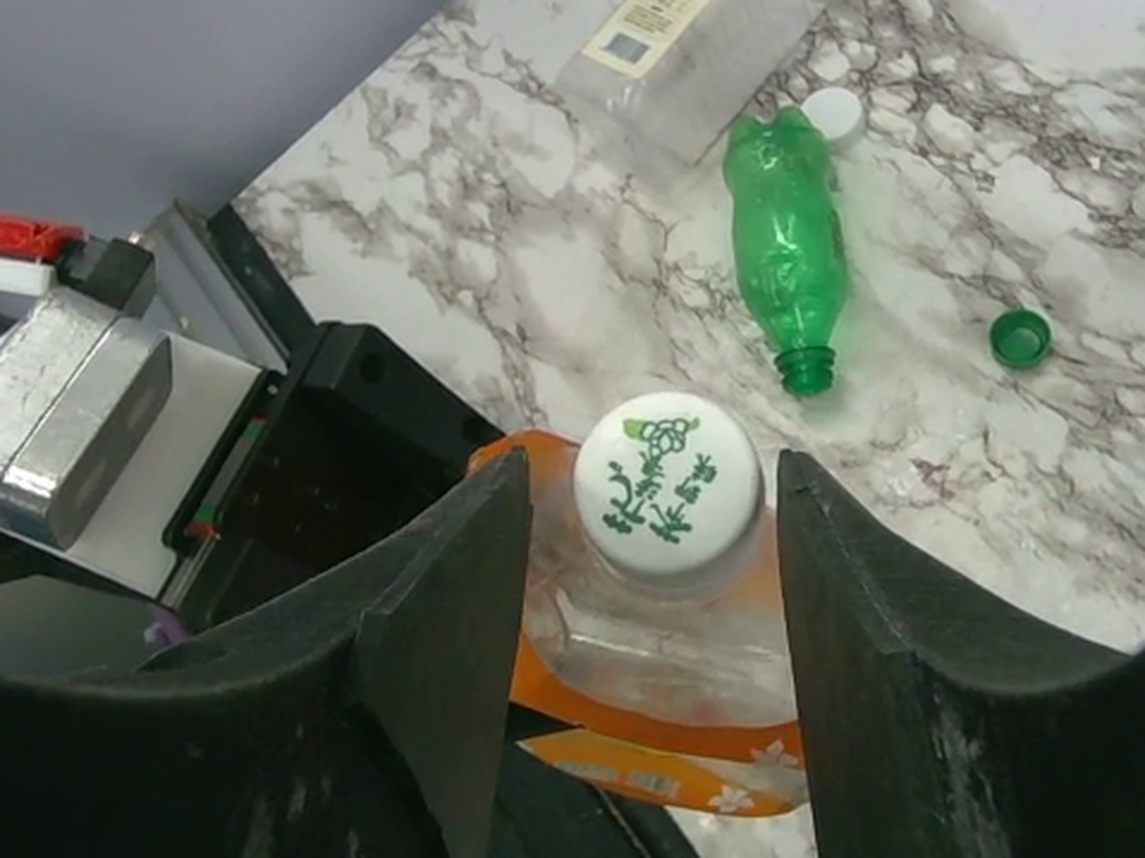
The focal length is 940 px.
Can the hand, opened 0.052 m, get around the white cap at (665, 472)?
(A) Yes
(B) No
(A)
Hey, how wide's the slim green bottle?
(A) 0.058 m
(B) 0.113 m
(A)
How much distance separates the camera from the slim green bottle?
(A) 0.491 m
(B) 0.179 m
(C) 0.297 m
(A)
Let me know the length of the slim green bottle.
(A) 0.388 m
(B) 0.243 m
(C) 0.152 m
(C)
